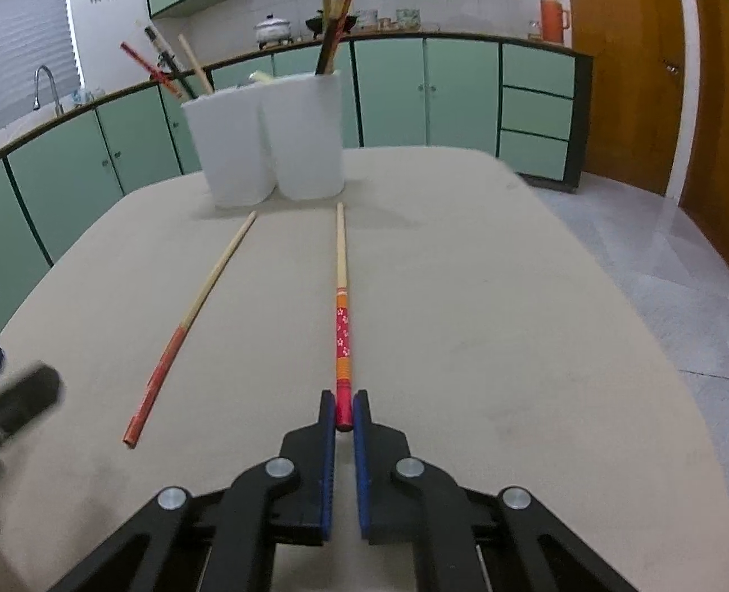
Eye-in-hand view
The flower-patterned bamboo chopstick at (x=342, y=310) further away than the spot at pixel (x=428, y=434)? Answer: yep
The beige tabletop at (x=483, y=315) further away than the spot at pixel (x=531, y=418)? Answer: yep
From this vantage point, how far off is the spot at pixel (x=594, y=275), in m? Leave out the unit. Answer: 0.208
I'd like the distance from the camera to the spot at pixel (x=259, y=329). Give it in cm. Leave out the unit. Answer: 18.8
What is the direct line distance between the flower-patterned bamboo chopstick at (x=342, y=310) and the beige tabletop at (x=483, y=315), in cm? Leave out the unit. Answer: 7.8
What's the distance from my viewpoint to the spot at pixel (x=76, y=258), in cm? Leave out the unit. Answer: 29.9
